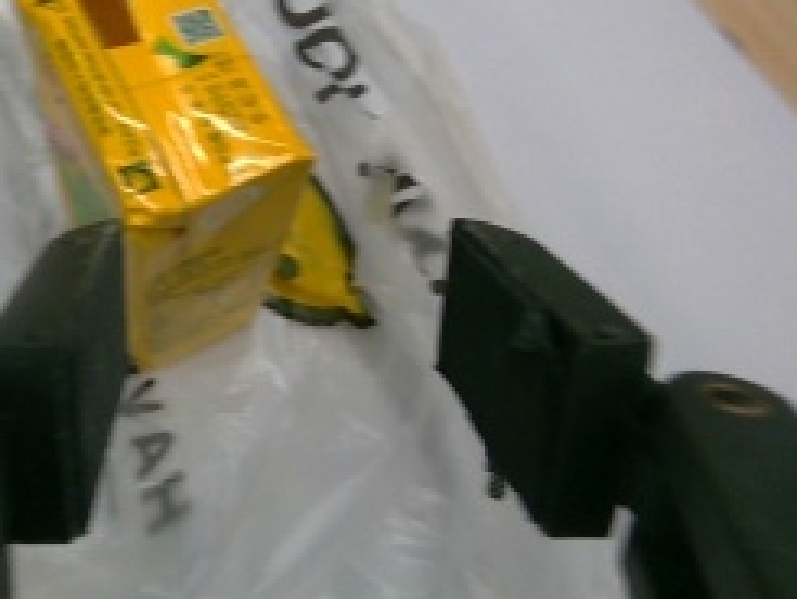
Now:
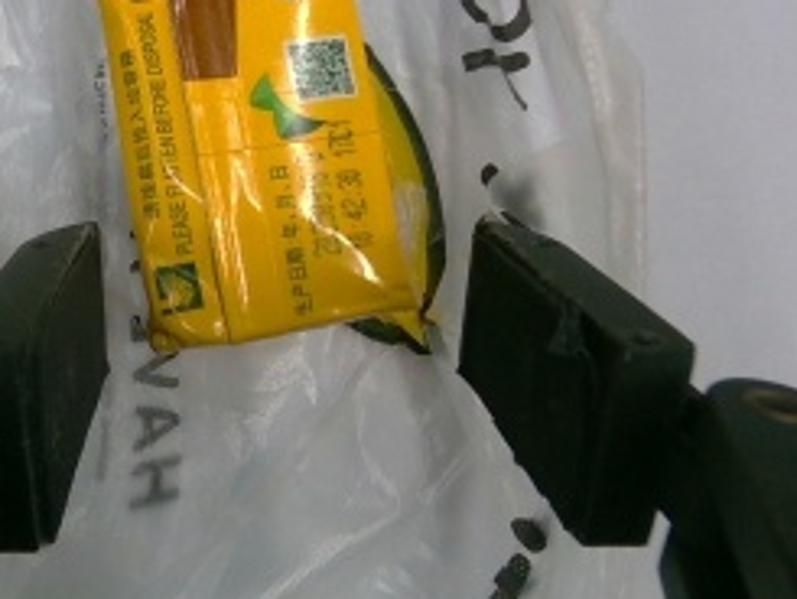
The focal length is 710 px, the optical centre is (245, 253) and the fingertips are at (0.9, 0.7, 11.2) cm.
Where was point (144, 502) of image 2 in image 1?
[161, 523]
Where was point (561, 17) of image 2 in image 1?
[370, 26]
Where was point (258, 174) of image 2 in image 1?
[174, 93]
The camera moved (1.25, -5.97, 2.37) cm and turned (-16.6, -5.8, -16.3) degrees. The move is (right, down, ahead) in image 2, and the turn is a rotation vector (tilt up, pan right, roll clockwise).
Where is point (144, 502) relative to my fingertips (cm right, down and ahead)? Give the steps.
In image 1: (161, 523)
Lens distortion: small
Corrected for the turn = (161, 523) rotated by (16.6, 5.8, 16.3) degrees = (196, 285)
Parallax in y = 285 - 502 = -217 px
Pixels from centre = 285 - 253 = 32 px
Depth = (focal length * move down - pixels from centre * move ahead) / parallax = (710 * (-5.97) - 32 * 2.37) / (-217) = (-4238.7 - 75.84) / (-217) = -4314.54 / (-217) = 19.9 cm
Right of the camera = (x - centre x) * depth / focal length = (144 - 245) * 19.9 / 710 = -2.8 cm
Down from the camera = (y - centre y) * depth / focal length = (502 - 253) * 19.9 / 710 = 7.0 cm
Offset = (right, down, depth) - fingertips = (-2.8, 7.0, 19.9) - (0.9, 0.7, 11.2) = (-3.7, 6.3, 8.7) cm
If I closed now, would that point be between the fingertips? no
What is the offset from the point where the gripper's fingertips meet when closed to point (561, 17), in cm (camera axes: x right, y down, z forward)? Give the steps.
In image 1: (370, 26)
Lens distortion: small
Corrected for the turn = (370, 26) rotated by (16.6, 5.8, 16.3) degrees = (572, -173)
Parallax in y = -173 - 17 = -190 px
Pixels from centre = -173 - 253 = -426 px
Depth = (focal length * move down - pixels from centre * move ahead) / parallax = (710 * (-5.97) - (-426) * 2.37) / (-190) = (-4238.7 - (-1009.62)) / (-190) = -3229.08 / (-190) = 17.0 cm
Right of the camera = (x - centre x) * depth / focal length = (561 - 245) * 17.0 / 710 = 7.6 cm
Down from the camera = (y - centre y) * depth / focal length = (17 - 253) * 17.0 / 710 = -5.7 cm
Offset = (right, down, depth) - fingertips = (7.6, -5.7, 17.0) - (0.9, 0.7, 11.2) = (6.7, -6.4, 5.8) cm
If I closed now, would that point be between the fingertips? no
